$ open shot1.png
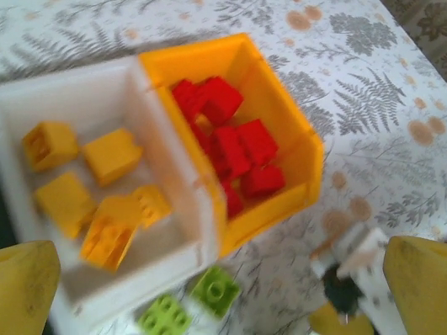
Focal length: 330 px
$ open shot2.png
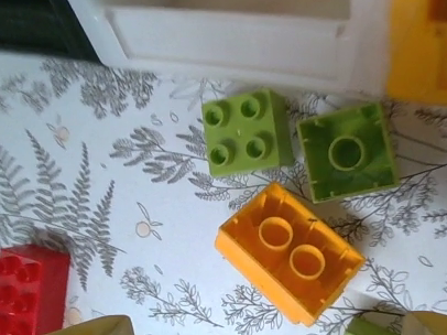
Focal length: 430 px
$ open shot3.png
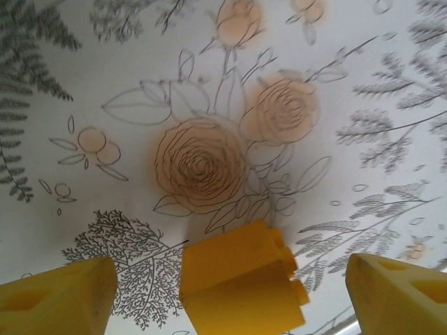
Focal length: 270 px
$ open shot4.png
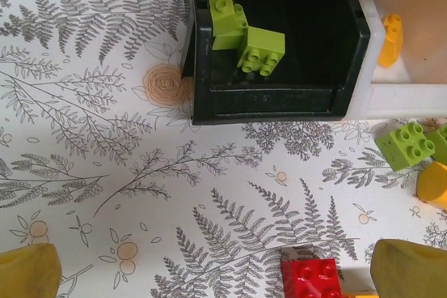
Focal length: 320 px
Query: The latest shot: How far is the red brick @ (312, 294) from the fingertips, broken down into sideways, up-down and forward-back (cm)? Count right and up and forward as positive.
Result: +6.3, -10.1, +6.6
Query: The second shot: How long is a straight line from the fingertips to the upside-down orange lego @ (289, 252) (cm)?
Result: 7.1
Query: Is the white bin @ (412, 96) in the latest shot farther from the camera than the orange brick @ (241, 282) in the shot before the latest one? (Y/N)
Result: Y.
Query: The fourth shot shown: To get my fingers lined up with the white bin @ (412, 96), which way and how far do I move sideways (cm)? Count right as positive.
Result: +16.1
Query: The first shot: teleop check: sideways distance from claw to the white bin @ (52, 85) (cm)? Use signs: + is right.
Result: -12.5
